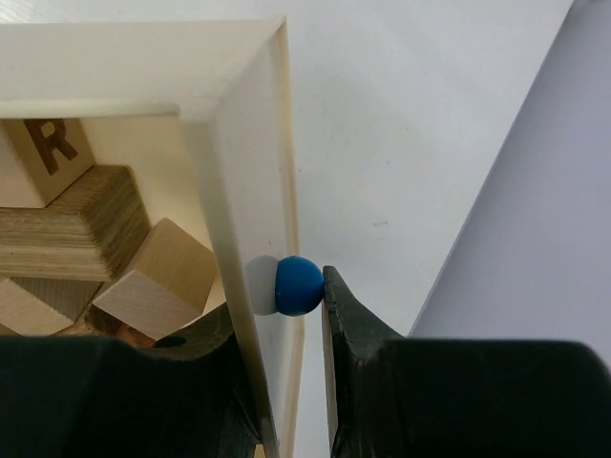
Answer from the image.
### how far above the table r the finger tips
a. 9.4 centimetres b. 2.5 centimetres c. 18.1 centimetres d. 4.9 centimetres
c

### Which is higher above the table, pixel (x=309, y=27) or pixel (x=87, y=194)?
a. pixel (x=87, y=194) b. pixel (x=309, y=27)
a

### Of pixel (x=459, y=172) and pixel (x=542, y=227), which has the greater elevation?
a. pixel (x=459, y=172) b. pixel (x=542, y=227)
b

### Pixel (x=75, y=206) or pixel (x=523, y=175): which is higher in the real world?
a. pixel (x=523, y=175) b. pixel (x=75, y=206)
b

